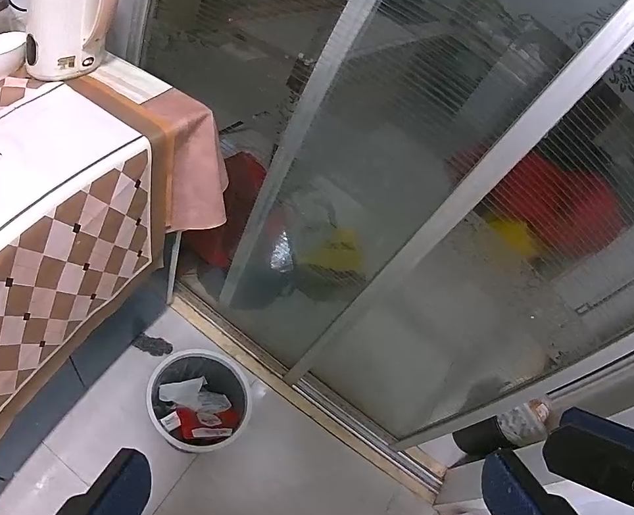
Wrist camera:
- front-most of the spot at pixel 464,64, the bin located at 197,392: The spot at pixel 464,64.
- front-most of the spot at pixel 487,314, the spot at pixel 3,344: The spot at pixel 3,344.
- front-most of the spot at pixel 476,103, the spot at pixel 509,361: The spot at pixel 476,103.
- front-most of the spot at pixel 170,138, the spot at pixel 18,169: The spot at pixel 18,169.
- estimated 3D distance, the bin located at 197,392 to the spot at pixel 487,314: 71 centimeters.
